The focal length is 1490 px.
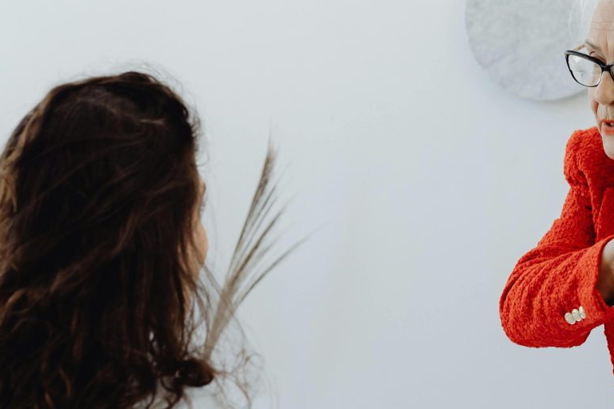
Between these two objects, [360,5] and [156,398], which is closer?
[156,398]

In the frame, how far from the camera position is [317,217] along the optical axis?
3.55 metres

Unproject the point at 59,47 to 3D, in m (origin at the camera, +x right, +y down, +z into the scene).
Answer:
(-0.63, -0.40, 3.82)

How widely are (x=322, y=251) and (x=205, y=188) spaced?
2293 millimetres

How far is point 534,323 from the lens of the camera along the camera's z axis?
1905 millimetres

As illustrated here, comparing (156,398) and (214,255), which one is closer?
(156,398)

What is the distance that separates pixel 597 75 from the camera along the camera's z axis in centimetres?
191

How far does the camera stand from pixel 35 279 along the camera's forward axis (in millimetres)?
1164

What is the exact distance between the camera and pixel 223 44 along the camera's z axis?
3635 millimetres

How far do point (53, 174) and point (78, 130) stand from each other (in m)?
0.04

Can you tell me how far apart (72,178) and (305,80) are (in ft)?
7.93

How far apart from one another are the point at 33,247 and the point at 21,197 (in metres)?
0.04

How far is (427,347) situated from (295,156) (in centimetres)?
55

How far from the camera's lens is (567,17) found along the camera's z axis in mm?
3263

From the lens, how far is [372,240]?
3501mm

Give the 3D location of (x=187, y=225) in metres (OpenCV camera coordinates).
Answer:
(-0.10, 0.02, 1.21)

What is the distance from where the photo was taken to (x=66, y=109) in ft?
3.88

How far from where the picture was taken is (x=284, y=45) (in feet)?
11.7

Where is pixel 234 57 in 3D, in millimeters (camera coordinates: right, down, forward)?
(-175, -358, 3628)

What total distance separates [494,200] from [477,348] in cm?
34
